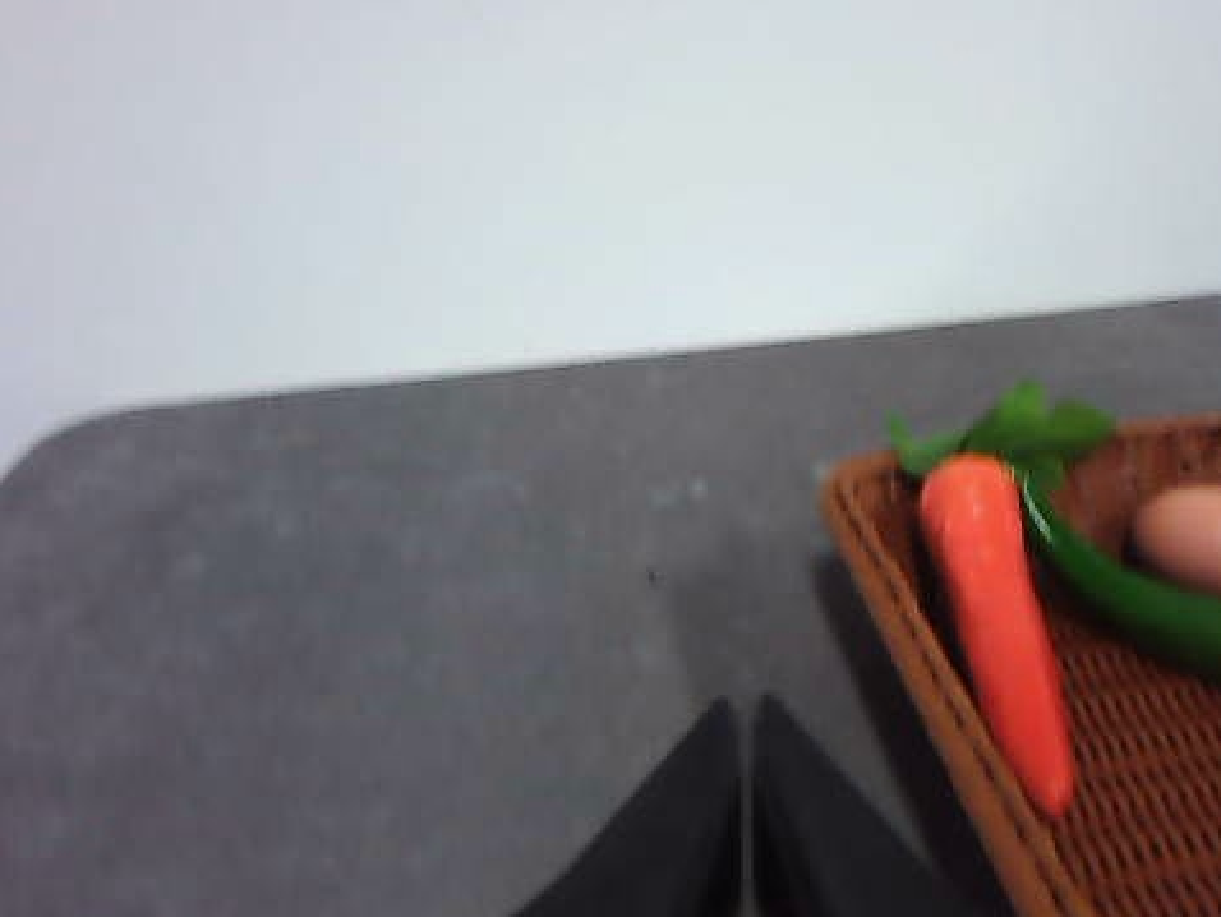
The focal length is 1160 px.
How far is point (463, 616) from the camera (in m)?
0.489
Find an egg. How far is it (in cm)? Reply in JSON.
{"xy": [1214, 537], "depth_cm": 42.5}
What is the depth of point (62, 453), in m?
0.670
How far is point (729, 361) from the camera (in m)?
0.746
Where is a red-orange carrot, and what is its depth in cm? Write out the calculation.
Position in the image: (969, 494)
Endpoints: (961, 646), (1046, 626)
Span in the image = √((1046 − 961)² + (646 − 626)²) = 87 px
Actual span ≈ 2.9 cm
Distance = focal length × actual span / span in the image = 1160 × 2.9 / 87 = 38.7 cm
